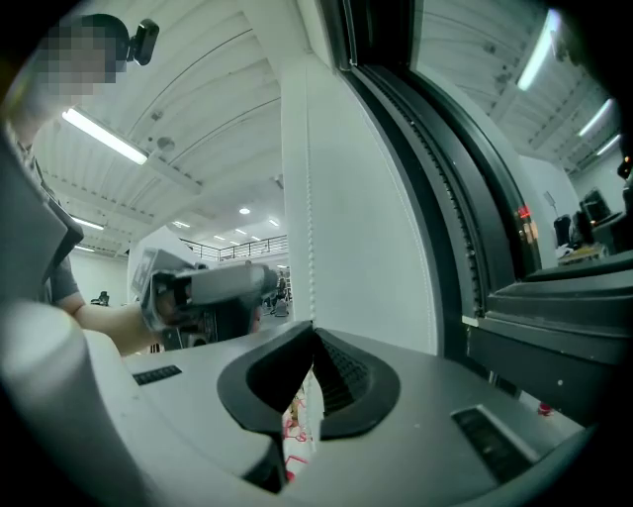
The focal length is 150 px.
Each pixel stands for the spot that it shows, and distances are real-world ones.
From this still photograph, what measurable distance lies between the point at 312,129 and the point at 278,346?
1.468 feet

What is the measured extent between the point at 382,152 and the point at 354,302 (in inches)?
12.16

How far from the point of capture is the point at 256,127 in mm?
1269

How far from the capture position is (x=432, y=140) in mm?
177

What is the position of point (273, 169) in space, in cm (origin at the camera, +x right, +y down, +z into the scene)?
(-51.0, -106.3, 174.9)

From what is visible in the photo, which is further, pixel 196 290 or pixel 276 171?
pixel 276 171

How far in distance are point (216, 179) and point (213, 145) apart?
631 millimetres

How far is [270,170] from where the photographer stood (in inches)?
69.05

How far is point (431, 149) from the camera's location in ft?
0.586

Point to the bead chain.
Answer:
(311,236)

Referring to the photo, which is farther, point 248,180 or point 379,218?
point 248,180

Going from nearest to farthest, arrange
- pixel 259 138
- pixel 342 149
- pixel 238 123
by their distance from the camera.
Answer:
1. pixel 342 149
2. pixel 238 123
3. pixel 259 138

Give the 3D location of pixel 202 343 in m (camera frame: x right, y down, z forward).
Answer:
(-0.121, 0.099, 0.126)

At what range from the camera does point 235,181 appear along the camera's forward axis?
5.939ft

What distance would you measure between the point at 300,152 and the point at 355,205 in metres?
0.193

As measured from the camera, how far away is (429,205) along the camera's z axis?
0.207 meters

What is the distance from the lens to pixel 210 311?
0.142 metres

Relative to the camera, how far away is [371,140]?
0.921 feet
